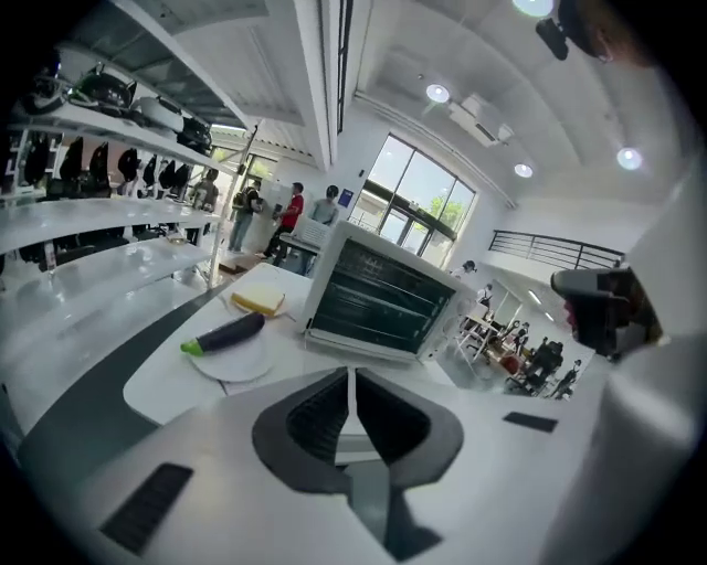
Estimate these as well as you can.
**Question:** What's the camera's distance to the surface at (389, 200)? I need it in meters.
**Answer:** It's about 4.615 m away.

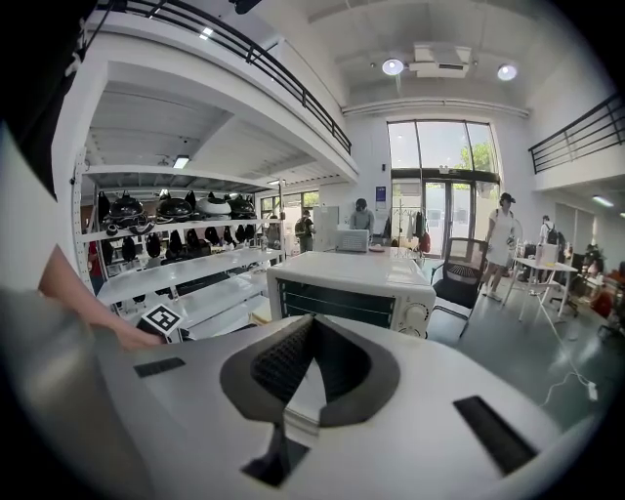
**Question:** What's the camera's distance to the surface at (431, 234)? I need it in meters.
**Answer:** It's about 3.795 m away.

